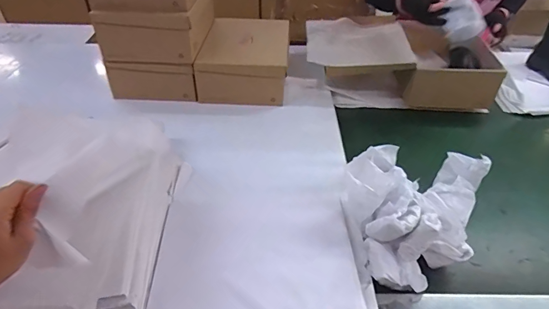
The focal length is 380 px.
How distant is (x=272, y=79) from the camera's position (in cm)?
106.4

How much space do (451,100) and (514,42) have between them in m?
1.353

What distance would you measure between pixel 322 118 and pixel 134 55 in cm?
55.7

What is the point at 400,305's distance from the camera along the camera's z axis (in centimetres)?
69.5

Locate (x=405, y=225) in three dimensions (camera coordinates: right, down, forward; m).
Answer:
(0.223, 0.121, 0.648)

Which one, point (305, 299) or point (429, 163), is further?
point (429, 163)

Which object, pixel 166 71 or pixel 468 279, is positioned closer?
pixel 468 279

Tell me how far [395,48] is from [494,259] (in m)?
0.752

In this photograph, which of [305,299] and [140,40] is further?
[140,40]

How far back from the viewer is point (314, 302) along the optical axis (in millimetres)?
639

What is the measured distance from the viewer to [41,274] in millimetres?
535

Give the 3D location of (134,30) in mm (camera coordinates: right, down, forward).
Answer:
(-375, -331, 1020)

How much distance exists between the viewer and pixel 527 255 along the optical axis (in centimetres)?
78.5

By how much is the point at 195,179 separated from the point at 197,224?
154 millimetres

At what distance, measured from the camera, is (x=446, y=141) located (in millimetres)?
1200

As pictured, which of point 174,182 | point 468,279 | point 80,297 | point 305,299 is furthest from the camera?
point 174,182

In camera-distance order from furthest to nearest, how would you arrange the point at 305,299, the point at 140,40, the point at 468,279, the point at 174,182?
1. the point at 140,40
2. the point at 174,182
3. the point at 468,279
4. the point at 305,299

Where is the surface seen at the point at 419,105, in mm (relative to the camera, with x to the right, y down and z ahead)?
(450, -153, 1186)

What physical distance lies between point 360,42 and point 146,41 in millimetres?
660

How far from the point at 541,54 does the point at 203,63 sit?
1.150 meters

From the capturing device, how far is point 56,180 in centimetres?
45.1

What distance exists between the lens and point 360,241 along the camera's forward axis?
736 mm

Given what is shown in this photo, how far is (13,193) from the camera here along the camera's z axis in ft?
1.400
